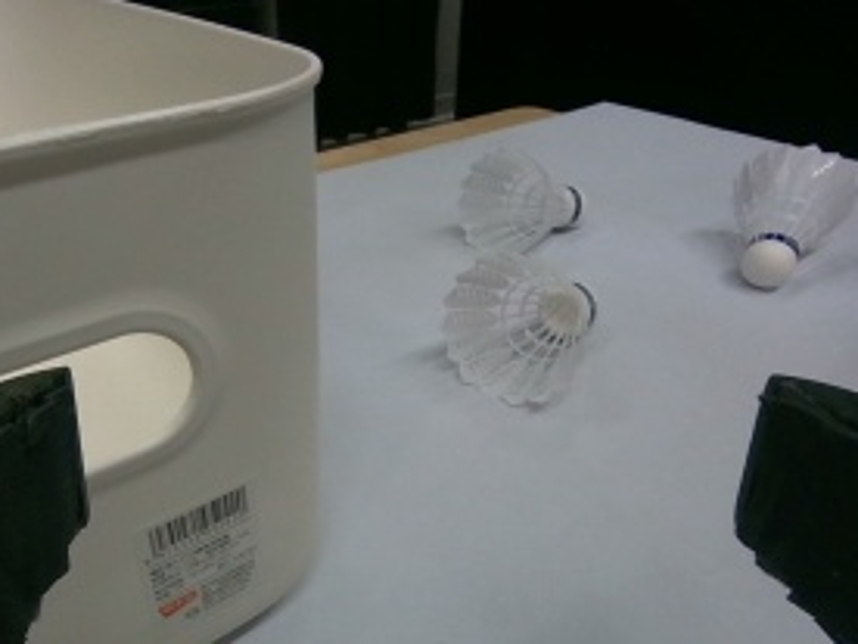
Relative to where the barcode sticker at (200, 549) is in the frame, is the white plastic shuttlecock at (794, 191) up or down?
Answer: up
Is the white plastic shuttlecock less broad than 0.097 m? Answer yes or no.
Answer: yes
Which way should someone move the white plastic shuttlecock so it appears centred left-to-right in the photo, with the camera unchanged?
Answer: left
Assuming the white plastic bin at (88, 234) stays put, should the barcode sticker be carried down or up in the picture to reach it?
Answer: up
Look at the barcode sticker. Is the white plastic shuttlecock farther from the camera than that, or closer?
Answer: farther
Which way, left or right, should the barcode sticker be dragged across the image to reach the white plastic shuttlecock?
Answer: right
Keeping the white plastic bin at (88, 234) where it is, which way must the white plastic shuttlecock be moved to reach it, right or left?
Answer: left
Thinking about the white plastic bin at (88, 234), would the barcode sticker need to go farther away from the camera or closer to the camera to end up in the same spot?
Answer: closer
